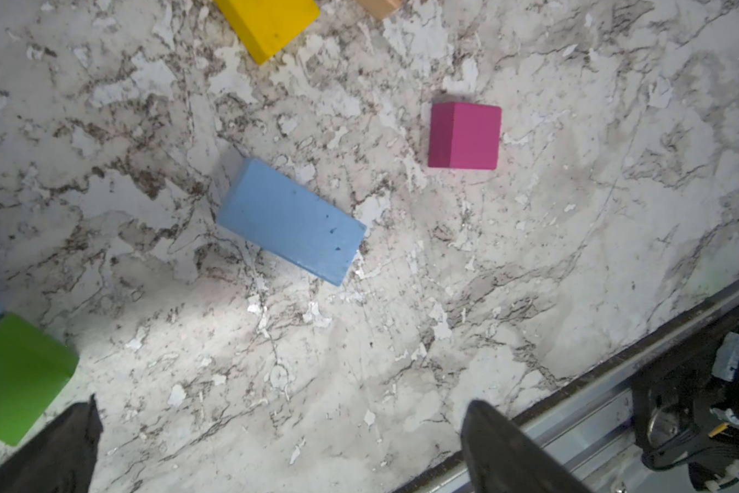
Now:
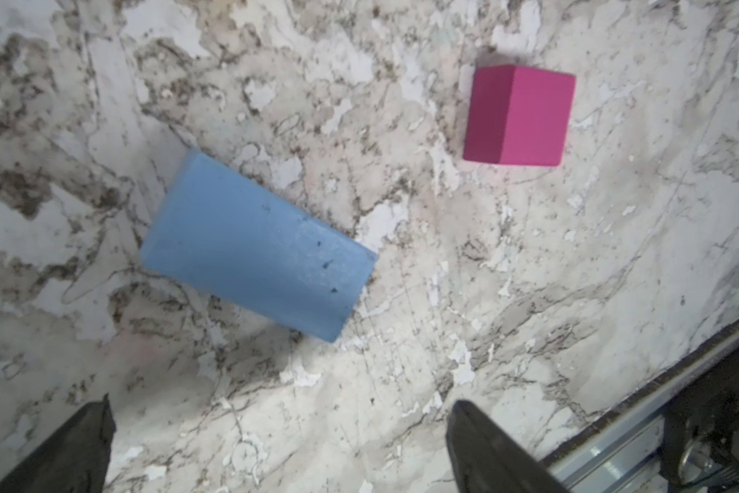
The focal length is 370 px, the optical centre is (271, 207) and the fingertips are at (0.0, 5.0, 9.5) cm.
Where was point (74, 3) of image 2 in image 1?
[183, 75]
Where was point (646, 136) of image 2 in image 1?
[576, 150]
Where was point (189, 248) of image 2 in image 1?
[247, 216]
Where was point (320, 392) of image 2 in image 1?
[332, 332]
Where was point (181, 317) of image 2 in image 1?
[237, 268]
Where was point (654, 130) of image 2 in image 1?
[583, 146]
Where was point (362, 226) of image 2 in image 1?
[357, 212]
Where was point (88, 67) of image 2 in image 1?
[188, 110]
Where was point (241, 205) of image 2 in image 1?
[278, 190]
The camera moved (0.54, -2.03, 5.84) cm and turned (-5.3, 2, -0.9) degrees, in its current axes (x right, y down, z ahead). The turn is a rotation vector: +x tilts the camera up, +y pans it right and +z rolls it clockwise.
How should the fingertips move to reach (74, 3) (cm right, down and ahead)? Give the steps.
Same point in image 1: (183, 75)
Lens distortion: small
Corrected for the turn = (183, 75) rotated by (5.3, -2, 0.9) degrees = (168, 32)
Shift in x = 168 − 74 = 94 px
Pixels from centre = 168 − 271 = -103 px
Depth = (focal length × move right − pixels from centre × move ahead) / shift = (370 × 0.54 − (-103) × 5.84) / 94 = (199.8 − (-601.52)) / 94 = 801.32 / 94 = 8.5 cm
Right of the camera ≈ -4.6 cm
Down from the camera ≈ -4.4 cm
From the fingertips = (right, down, depth) − fingertips = (-4.6, -4.4, 8.5) − (0.0, 5.0, 9.5) = (-4.6, -9.4, -1.0) cm
Between the fingers? no
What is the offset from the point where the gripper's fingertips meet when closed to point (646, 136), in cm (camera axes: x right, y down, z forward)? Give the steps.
Same point in image 1: (576, 150)
Lens distortion: small
Corrected for the turn = (576, 150) rotated by (5.3, -2, 0.9) degrees = (561, 121)
Shift in x = 561 − 646 = -85 px
Pixels from centre = 561 − 271 = 290 px
Depth = (focal length × move right − pixels from centre × move ahead) / shift = (370 × 0.54 − 290 × 5.84) / (-85) = (199.8 − 1693.6) / (-85) = -1493.8 / (-85) = 17.6 cm
Right of the camera ≈ 17.9 cm
Down from the camera ≈ -3.2 cm
From the fingertips = (right, down, depth) − fingertips = (17.9, -3.2, 17.6) − (0.0, 5.0, 9.5) = (17.9, -8.2, 8.1) cm
Between the fingers? no
